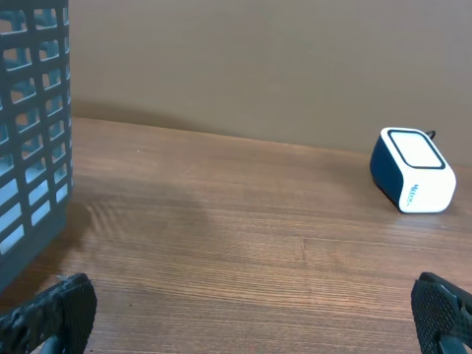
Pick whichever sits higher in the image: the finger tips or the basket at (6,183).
the basket at (6,183)
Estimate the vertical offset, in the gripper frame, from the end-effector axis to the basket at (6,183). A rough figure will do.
3 cm down
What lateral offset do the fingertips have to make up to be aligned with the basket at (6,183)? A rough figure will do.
18 cm to the left
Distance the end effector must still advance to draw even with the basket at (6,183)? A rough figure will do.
13 cm
